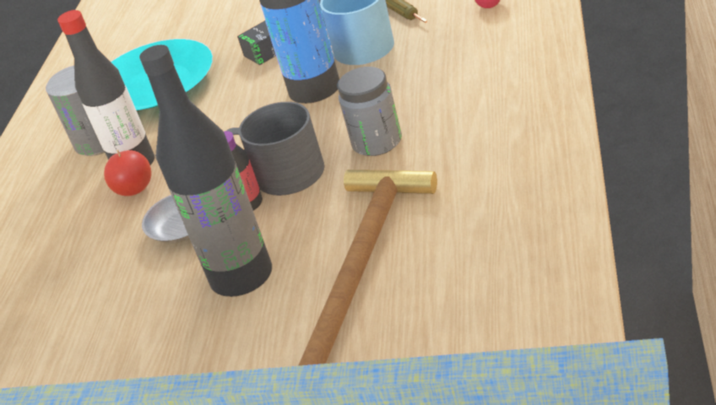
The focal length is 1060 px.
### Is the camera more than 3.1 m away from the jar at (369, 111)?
No.

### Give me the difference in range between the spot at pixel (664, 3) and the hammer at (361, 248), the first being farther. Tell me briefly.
That's about 1.96 m.

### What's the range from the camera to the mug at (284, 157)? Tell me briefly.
It's about 1.28 m away.

